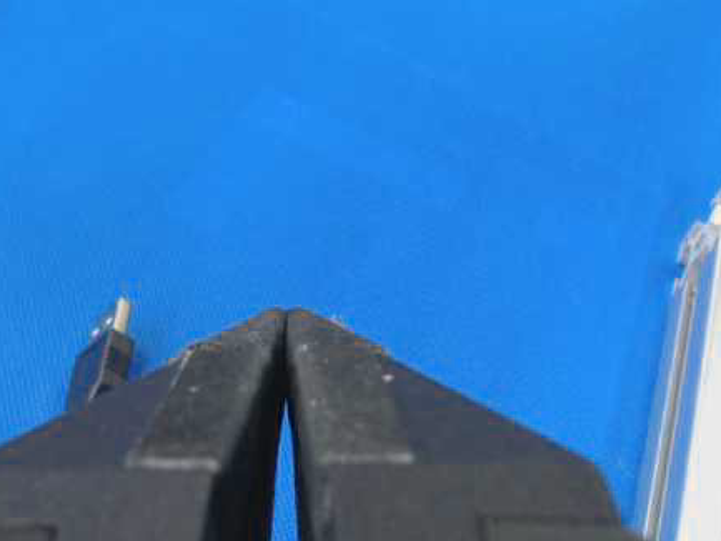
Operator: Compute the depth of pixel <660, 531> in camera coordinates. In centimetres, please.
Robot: 26.5 cm
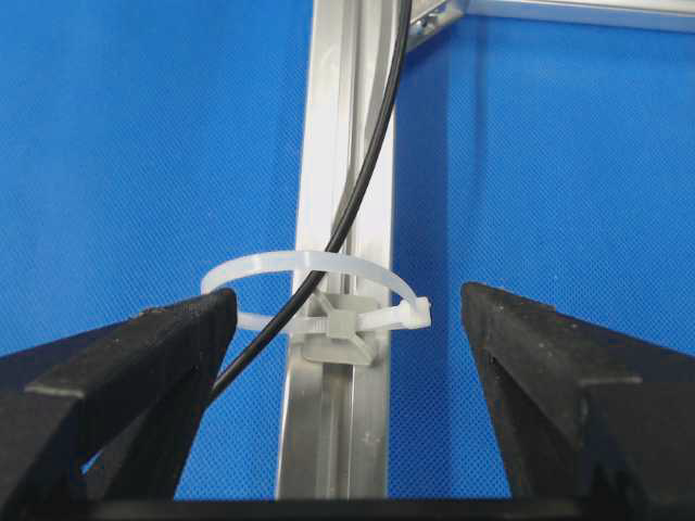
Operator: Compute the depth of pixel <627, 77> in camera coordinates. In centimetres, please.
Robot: 27.6 cm
